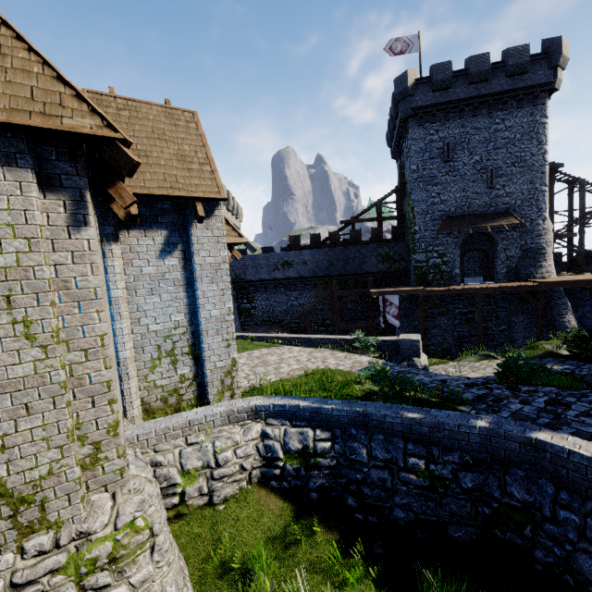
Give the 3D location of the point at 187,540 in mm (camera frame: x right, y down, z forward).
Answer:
(-2192, 4934, 5969)

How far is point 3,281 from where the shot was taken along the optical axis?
390 centimetres

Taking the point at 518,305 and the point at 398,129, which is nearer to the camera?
the point at 518,305

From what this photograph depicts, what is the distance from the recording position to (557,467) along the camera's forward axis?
16.3 feet

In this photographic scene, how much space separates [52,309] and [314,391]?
7.03 metres

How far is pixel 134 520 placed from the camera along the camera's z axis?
4793 millimetres

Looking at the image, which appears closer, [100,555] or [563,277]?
[100,555]

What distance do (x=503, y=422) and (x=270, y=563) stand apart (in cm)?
528

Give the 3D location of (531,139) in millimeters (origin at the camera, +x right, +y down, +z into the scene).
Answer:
(17895, -11918, 22500)

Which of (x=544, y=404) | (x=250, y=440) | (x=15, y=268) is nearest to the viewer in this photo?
(x=15, y=268)

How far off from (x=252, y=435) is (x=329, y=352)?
273 inches

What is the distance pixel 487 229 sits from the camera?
75.9 ft

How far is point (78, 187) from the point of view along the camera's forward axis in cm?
443

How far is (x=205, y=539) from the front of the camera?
6.04 m

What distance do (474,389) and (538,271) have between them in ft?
66.5

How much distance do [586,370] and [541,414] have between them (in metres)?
9.36

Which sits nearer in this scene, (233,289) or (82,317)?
(82,317)

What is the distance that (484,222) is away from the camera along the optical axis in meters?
23.4

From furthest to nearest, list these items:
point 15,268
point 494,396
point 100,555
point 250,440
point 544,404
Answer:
point 494,396
point 544,404
point 250,440
point 100,555
point 15,268

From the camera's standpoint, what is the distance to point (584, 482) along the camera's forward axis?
4719 millimetres

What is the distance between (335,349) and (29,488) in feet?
40.9

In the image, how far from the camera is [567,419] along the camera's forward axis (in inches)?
265

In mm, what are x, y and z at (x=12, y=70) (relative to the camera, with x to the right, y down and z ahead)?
(-3958, -3145, 4133)
